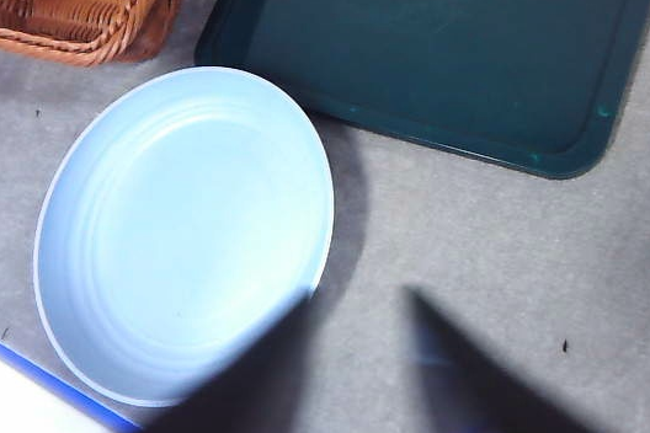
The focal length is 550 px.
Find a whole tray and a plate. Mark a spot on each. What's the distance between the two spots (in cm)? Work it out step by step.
Whole tray: pixel (448, 16), depth ≈ 32.8 cm
Plate: pixel (184, 233), depth ≈ 34.5 cm
Difference in the image plane ≈ 20.7 cm
Depth difference = 34.5 − 32.8 = 1.7 cm
Straight-line distance = √(difference in the image plane² + depth difference²) = √(20.7² + 1.7²) = 20.8 cm
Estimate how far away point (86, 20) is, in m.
0.414
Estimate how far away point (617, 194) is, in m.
0.276
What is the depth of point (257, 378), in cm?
8.1
